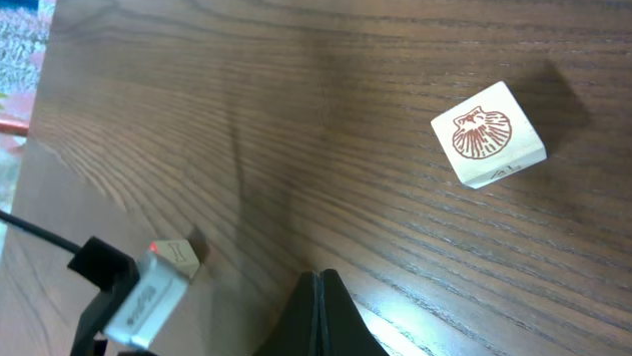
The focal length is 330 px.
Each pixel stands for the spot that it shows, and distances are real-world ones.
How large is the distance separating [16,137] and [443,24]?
1.047 meters

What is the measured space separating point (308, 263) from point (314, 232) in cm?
2.0

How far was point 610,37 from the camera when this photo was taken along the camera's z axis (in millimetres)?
126

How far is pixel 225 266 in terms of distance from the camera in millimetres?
247

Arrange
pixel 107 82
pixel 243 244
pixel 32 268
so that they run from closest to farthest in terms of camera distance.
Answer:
pixel 243 244 < pixel 107 82 < pixel 32 268

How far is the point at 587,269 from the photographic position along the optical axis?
0.123 m

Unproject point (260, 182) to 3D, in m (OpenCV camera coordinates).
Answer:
(-0.039, 0.003, 0.233)

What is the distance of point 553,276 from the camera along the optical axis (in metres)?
0.129

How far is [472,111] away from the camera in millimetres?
125

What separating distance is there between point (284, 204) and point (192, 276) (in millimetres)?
116

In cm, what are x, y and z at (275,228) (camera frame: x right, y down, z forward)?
(-2.7, 3.4, 22.0)

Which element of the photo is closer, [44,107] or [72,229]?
[72,229]

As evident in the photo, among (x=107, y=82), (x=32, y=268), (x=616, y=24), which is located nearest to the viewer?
(x=616, y=24)

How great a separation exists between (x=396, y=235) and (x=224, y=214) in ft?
0.461

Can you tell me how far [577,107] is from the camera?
5.10 inches

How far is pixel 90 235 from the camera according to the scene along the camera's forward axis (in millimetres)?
407

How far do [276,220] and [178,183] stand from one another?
0.128 m

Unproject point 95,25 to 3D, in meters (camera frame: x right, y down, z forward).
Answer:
(-0.332, -0.229, 0.482)

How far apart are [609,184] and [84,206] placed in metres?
0.520

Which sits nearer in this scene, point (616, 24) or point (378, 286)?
point (616, 24)

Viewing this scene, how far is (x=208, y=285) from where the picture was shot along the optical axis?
0.256 m

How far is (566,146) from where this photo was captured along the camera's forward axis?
0.130 m

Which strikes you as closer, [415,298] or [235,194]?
[415,298]
